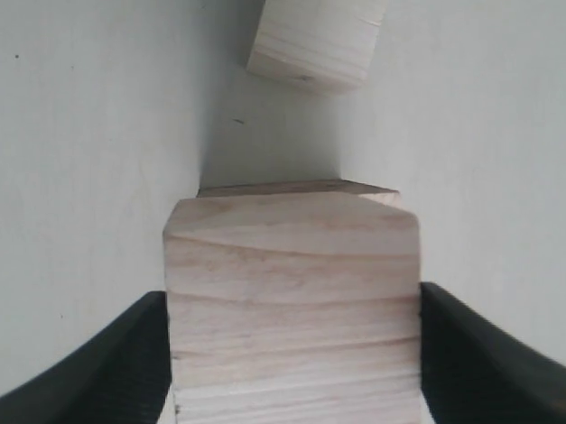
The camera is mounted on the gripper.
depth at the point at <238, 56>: 9 in.
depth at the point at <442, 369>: 4 in.
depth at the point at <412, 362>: 4 in.
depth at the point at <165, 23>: 9 in.
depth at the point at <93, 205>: 9 in.
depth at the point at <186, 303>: 4 in.
